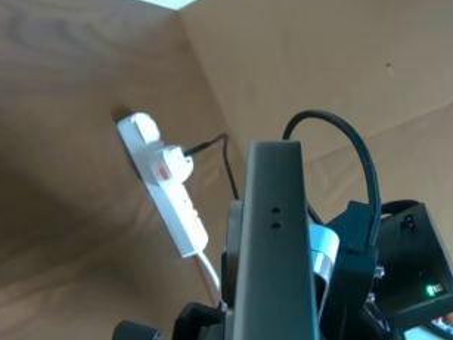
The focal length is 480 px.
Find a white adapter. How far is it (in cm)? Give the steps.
Pixel: (163, 164)
Edge pixels: (138, 113), (204, 245)
Size in the image = √((204 − 138)² + (245 − 113)²) = 148 px
Real size ≈ 20.4 cm
Depth = focal length × real size ÷ size in the image = 480 × 20.4 ÷ 148 = 66.2 cm
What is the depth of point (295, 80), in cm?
100.2
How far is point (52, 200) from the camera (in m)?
0.474
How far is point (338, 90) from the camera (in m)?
0.986
